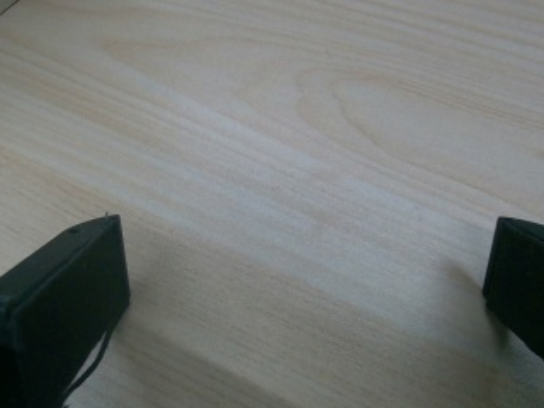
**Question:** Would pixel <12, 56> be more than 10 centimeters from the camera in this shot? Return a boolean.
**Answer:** true

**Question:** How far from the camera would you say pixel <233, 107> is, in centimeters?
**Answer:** ~12.8 centimeters

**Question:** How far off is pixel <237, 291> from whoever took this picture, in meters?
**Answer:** ~0.099 meters

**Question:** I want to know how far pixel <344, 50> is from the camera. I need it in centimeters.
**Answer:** ~14.1 centimeters

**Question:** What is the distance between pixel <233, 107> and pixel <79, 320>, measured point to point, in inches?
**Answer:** ~3.3 inches

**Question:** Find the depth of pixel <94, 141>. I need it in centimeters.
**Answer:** ~12.2 centimeters

